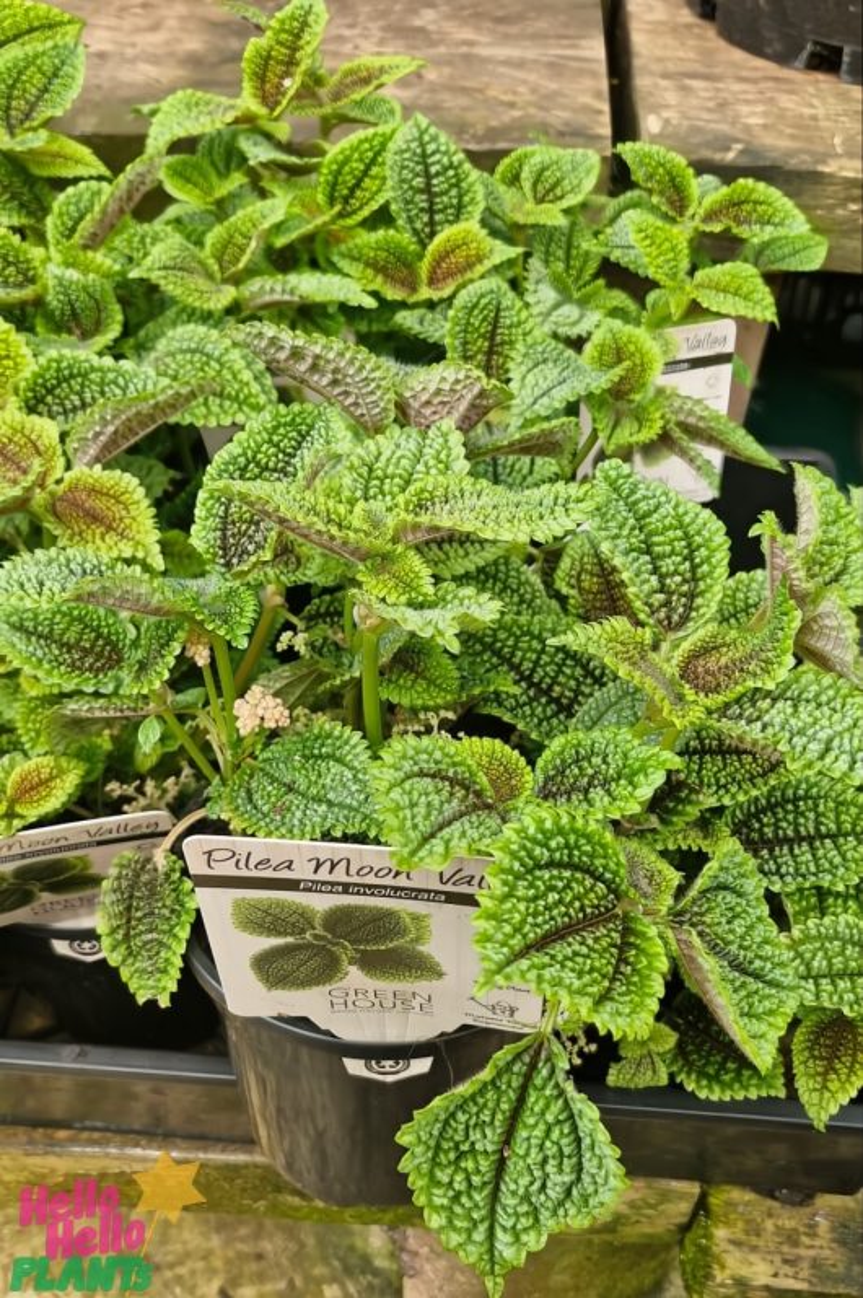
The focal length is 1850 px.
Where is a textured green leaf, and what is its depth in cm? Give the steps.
Pixel: (508, 1158)
Endpoints: (459, 1256), (564, 1054)
Apparent size = sqrt((564 - 459)^2 + (1256 - 1054)^2) = 228 px
Real size ≈ 6.9 cm
Depth = focal length * real size / apparent size = 1850 * 6.9 / 228 = 56.0 cm
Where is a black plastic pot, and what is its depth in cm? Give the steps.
Pixel: (336, 1101)
Endpoints: (235, 1065), (411, 1114)
Apparent size = sqrt((411 - 235)^2 + (1114 - 1065)^2) = 183 px
Real size ≈ 6.6 cm
Depth = focal length * real size / apparent size = 1850 * 6.6 / 183 = 66.7 cm
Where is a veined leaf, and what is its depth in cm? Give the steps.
Pixel: (569, 922)
Endpoints: (508, 826), (639, 1031)
Apparent size = sqrt((639 - 508)^2 + (1031 - 826)^2) = 243 px
Real size ≈ 7.0 cm
Depth = focal length * real size / apparent size = 1850 * 7.0 / 243 = 53.3 cm
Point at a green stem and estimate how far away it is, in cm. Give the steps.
Pixel: (372, 691)
Endpoints: (368, 631), (375, 748)
Apparent size = sqrt((375 - 368)^2 + (748 - 631)^2) = 117 px
Real size ≈ 3.9 cm
Depth = focal length * real size / apparent size = 1850 * 3.9 / 117 = 61.7 cm
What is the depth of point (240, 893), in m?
0.59
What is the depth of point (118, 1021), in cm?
75.0
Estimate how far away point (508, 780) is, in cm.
58.6
